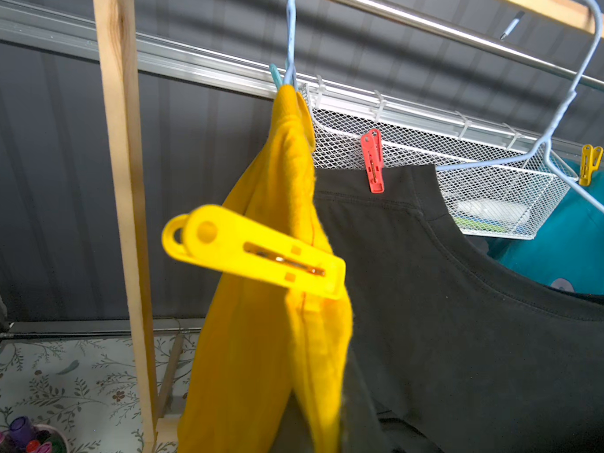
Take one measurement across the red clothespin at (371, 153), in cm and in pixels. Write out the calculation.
Real size ≈ 5.5 cm
Endpoints: (369, 130), (377, 193)
Size in the image = √((377 - 369)² + (193 - 130)²) = 64 px
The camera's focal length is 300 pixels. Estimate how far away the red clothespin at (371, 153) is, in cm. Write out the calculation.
Distance from the camera = focal length × real size / size in the image = 300 × 5.5 / 64 = 25.8 cm
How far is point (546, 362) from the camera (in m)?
0.267
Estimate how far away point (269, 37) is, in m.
0.342
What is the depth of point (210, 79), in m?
0.334
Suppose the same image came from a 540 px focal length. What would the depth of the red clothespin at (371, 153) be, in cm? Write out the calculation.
Distance from the camera = focal length × real size / size in the image = 540 × 5.5 / 64 = 46.4 cm
